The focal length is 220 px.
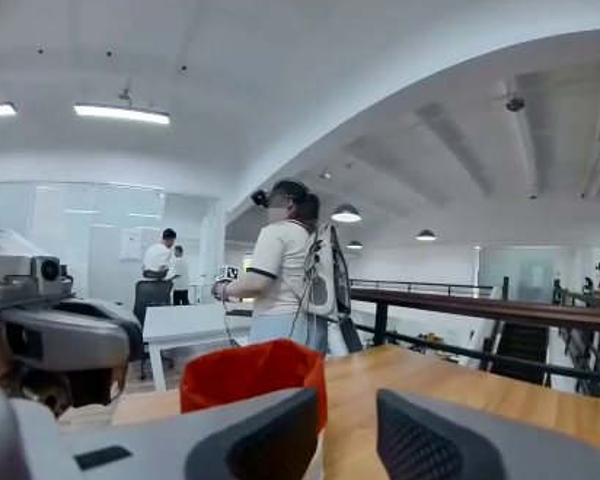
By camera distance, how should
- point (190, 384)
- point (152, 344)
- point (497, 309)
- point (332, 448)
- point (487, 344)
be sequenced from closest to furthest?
1. point (190, 384)
2. point (332, 448)
3. point (497, 309)
4. point (152, 344)
5. point (487, 344)

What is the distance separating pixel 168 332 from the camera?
1.028 metres

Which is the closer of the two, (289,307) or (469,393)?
(469,393)

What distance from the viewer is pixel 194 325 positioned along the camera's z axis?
1.231 metres

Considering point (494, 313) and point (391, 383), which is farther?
point (494, 313)

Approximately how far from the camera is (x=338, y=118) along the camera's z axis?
157.3 cm

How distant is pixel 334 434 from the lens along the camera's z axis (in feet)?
1.041

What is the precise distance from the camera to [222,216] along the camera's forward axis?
4179 mm

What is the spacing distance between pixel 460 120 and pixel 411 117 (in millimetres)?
786

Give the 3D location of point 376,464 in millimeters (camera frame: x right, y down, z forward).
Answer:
(105, 358, 224)

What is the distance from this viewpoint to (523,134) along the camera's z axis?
2234 mm

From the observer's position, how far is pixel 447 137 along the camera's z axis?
3.177 m

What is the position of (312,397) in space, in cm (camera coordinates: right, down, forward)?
(0.3, 7.3, 8.7)

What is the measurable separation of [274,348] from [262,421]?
0.274 m

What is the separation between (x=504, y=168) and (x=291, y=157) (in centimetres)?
447.8

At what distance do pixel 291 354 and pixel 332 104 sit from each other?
188.4 cm

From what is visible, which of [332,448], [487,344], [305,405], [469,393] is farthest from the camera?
[487,344]

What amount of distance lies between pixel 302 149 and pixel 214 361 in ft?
6.419

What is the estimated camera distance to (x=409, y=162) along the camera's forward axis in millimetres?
4103

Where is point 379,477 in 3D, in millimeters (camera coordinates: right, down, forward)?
(100, 353, 195)

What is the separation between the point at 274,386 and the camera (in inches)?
11.86

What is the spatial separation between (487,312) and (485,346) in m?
4.157

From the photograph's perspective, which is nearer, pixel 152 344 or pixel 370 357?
pixel 370 357
